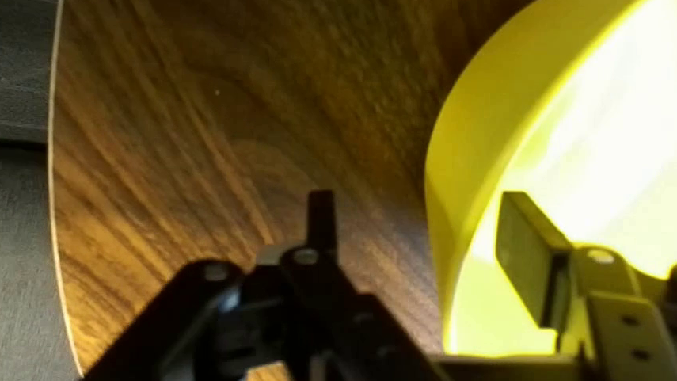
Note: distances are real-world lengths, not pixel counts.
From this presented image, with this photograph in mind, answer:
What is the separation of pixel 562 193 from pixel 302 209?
0.362ft

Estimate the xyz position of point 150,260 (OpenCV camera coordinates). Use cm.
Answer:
(-6.3, 2.4, 19.4)

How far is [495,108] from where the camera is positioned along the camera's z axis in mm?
156

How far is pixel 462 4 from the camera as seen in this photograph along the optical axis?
0.615ft

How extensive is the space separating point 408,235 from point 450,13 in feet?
0.30

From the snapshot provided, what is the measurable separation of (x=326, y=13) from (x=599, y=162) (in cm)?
13.4

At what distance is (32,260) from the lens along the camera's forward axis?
926mm

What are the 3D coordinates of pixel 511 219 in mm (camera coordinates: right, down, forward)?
(47, 8, 162)

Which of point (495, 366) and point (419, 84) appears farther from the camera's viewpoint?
point (419, 84)

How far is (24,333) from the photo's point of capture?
3.180 feet

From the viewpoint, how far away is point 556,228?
144mm

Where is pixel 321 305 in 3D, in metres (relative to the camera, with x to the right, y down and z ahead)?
(-0.003, 0.020, 0.102)

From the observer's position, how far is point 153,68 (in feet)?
0.52

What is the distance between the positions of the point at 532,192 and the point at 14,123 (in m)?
1.18

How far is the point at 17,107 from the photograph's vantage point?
1.14 metres

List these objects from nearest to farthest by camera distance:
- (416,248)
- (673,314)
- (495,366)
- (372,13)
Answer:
(495,366) < (673,314) < (372,13) < (416,248)

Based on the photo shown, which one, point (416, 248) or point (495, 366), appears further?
point (416, 248)

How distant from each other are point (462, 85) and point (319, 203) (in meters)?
0.07

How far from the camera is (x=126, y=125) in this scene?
16.5 cm

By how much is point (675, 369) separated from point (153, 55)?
0.14 metres

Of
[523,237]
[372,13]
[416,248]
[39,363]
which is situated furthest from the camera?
[39,363]

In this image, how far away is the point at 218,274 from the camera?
0.379ft

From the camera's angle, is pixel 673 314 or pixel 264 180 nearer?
pixel 673 314
